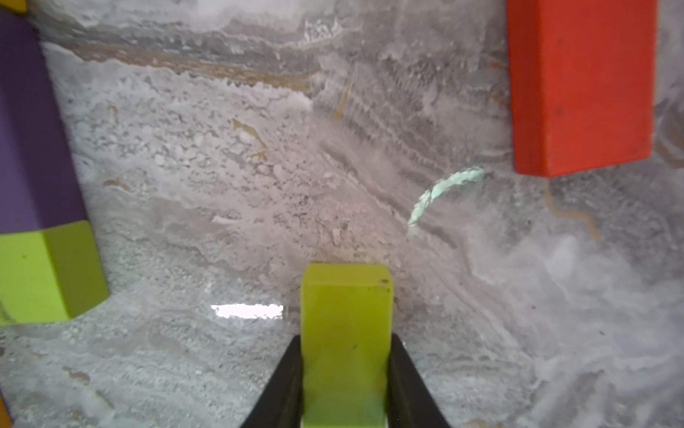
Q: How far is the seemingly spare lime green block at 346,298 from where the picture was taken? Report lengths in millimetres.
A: 79 millimetres
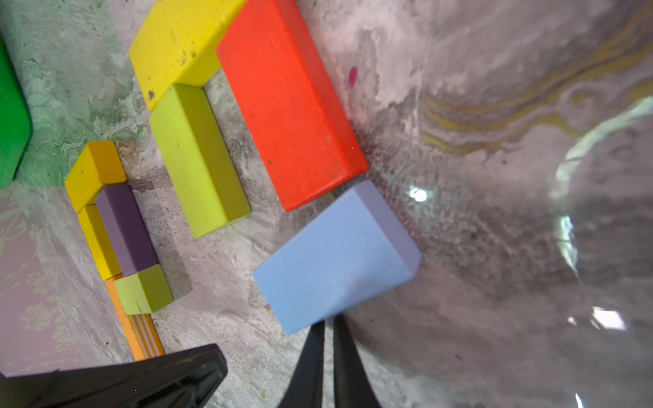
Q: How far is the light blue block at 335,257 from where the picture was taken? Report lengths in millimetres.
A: 72 millimetres
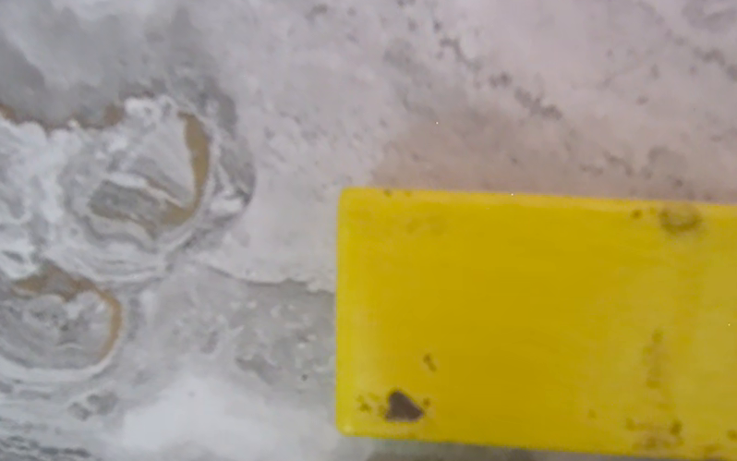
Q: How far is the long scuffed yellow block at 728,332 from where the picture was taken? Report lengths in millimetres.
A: 67 millimetres
